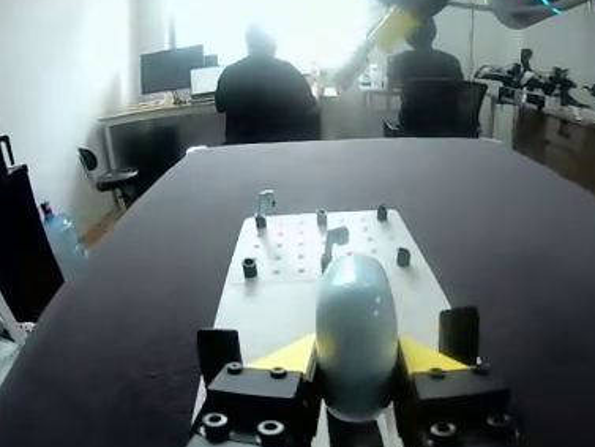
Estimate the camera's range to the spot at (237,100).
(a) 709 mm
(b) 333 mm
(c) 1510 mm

(c) 1510 mm

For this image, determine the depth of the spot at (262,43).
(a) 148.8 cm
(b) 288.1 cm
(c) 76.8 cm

(a) 148.8 cm

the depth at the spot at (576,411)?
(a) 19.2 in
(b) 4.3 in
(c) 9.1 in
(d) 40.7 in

(b) 4.3 in

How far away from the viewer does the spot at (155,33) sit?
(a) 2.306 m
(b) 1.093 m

(a) 2.306 m

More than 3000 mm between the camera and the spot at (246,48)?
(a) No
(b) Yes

(a) No

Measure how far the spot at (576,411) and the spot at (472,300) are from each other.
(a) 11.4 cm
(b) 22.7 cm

(a) 11.4 cm

